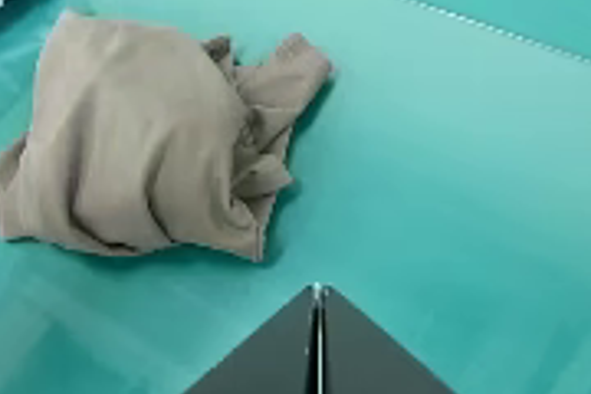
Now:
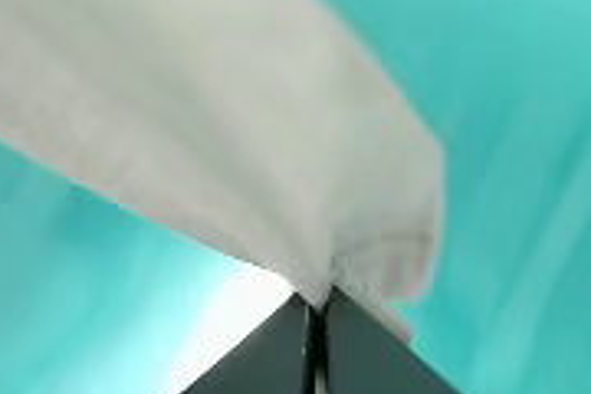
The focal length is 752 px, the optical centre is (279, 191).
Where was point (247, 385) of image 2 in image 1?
on the gripper
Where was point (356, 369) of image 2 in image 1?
on the gripper
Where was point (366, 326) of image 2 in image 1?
on the gripper
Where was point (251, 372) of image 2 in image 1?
on the gripper
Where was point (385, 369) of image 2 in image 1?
on the gripper
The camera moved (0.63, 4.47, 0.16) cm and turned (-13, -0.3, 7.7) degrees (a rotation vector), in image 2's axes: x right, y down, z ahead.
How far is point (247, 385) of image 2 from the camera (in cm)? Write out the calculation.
Match in image 1: it moves with the camera, so can't triangulate
Depth ~ 11.7 cm
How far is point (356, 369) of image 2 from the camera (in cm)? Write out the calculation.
Match in image 1: it moves with the camera, so can't triangulate
Depth ~ 12.4 cm
